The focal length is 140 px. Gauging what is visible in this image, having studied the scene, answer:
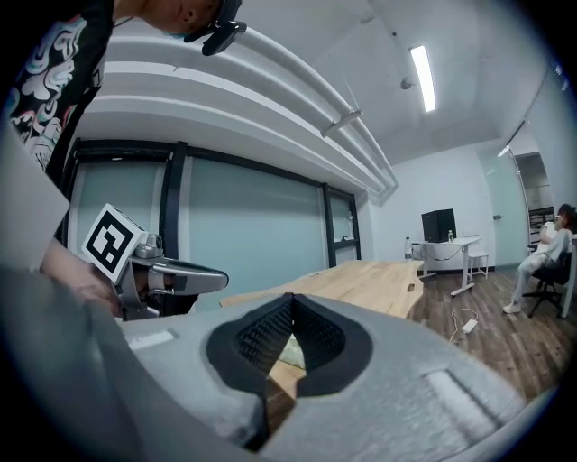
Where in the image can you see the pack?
[290, 350]

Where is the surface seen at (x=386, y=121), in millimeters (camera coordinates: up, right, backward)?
(2441, 2233, -2310)

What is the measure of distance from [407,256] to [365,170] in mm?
1689

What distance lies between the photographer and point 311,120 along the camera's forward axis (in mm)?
1005

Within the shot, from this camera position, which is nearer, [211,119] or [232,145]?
[211,119]

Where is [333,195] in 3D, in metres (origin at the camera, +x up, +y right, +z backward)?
(0.499, 0.692, -2.129)

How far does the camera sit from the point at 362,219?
95.78 inches

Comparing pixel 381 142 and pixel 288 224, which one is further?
pixel 381 142

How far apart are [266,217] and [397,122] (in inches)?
149.66

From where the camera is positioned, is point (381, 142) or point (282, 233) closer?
point (282, 233)

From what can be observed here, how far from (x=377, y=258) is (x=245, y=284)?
95.03 inches

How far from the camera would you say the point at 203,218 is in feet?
3.125

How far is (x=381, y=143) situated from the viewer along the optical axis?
2.947 metres

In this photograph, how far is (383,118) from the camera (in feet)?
7.360

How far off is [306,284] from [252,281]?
54.9 centimetres

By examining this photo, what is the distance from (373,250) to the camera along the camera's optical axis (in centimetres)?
226.1

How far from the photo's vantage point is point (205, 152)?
0.927 metres

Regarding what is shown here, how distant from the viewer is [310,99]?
89.3 centimetres
